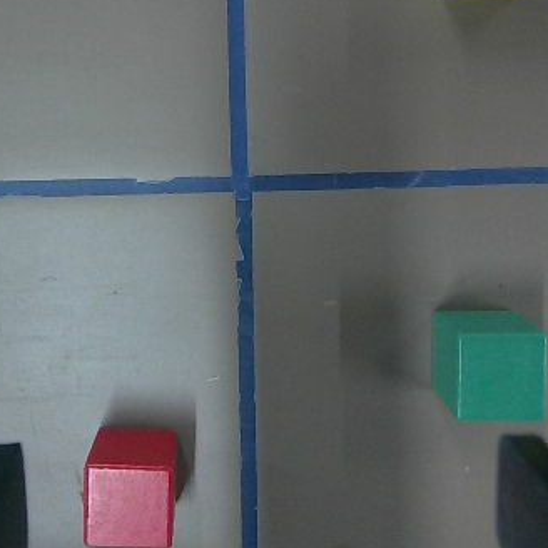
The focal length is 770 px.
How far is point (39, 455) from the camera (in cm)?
48.4
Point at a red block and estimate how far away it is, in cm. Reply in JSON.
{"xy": [129, 493], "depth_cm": 43.8}
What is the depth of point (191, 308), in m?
0.472
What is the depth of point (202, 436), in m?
0.480
